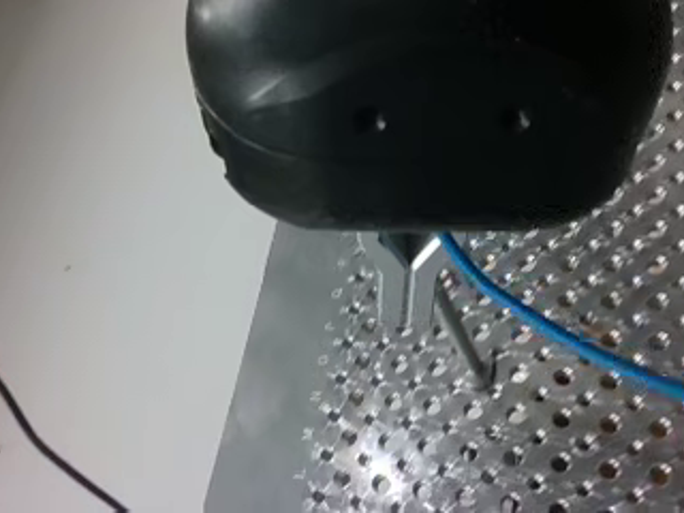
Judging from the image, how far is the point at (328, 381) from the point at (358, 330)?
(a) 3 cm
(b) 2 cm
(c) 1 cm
a
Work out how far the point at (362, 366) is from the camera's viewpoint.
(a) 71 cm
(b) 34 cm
b
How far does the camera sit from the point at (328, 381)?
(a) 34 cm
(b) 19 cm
a
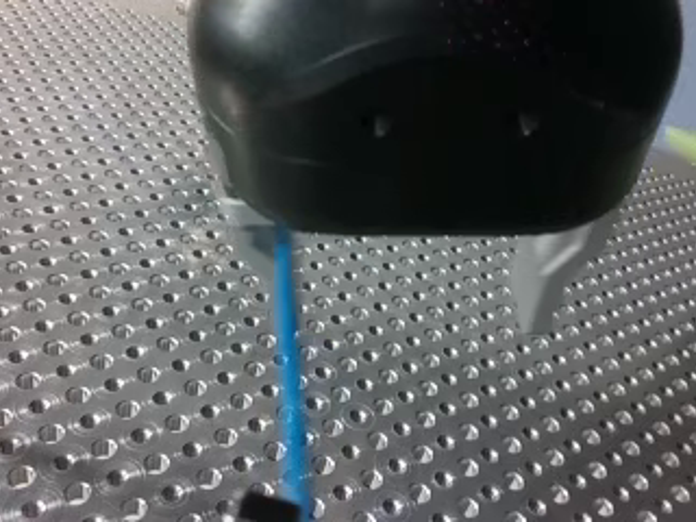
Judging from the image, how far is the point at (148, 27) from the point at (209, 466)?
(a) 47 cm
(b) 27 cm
a
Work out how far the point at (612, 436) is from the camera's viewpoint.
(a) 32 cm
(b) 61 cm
a
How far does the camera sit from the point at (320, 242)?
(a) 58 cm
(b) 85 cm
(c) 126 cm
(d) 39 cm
d
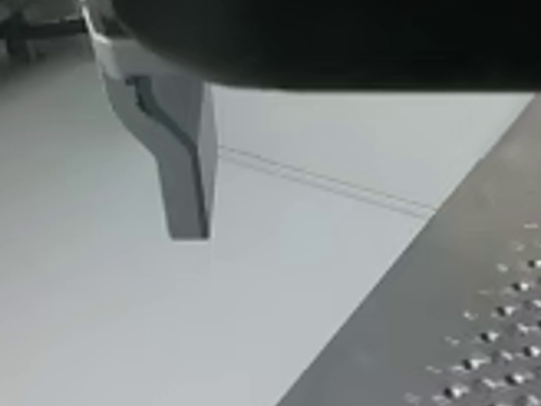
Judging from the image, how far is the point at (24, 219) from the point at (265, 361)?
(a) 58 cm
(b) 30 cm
a
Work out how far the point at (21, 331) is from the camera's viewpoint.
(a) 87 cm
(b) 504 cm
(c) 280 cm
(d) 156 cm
d
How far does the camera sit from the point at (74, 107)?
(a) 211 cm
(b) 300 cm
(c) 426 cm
a
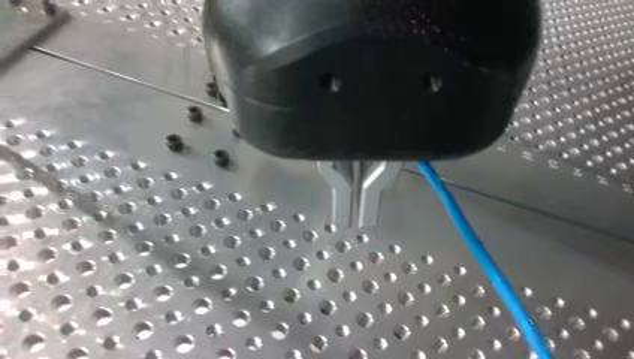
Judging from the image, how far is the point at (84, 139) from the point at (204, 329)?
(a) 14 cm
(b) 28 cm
a
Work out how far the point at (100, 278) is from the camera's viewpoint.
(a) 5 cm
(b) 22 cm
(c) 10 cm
b
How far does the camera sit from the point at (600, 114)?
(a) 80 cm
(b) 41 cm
b
